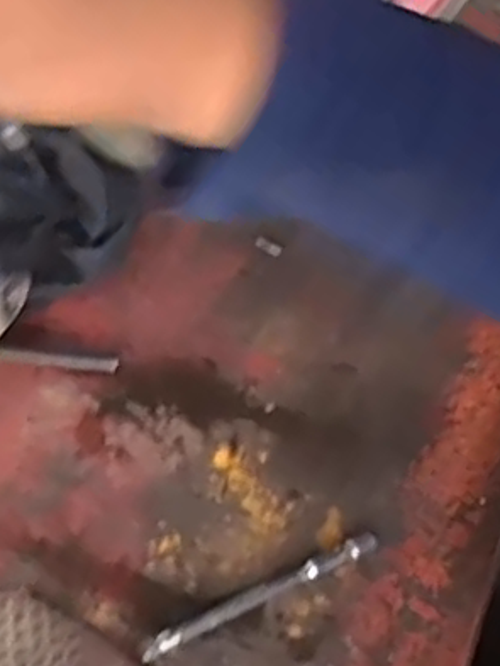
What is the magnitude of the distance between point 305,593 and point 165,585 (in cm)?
8.2

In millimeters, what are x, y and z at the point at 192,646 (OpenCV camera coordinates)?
(-32, 176, 535)

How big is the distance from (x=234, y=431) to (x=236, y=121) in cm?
40.6

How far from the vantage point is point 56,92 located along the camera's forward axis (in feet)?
0.706

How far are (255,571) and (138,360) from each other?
191 millimetres

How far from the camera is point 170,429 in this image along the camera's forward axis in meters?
0.639

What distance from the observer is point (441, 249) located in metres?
0.291

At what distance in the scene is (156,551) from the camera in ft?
1.896

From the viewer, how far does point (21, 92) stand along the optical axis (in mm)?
213

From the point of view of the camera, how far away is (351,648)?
0.530 meters

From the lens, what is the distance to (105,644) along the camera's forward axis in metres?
0.217

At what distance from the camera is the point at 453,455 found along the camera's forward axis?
2.049 ft

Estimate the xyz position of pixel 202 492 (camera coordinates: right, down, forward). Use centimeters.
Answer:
(-3.0, 10.2, 61.0)

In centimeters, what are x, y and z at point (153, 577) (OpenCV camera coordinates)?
(-5.7, 14.5, 57.0)

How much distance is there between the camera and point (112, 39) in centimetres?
20.4
